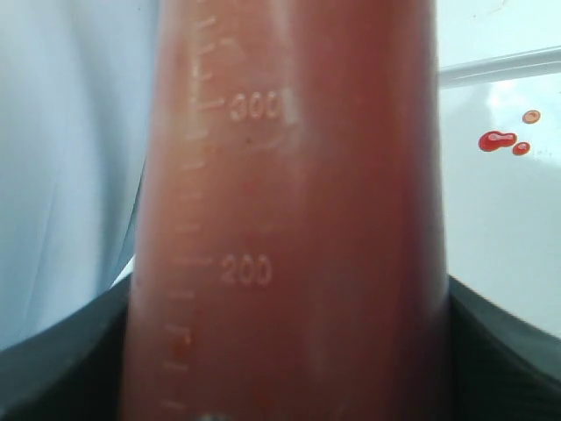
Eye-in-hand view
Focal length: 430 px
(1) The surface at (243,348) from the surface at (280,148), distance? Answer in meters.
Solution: 0.04
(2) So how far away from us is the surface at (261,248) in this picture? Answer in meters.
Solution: 0.08
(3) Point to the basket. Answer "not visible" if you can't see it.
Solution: not visible
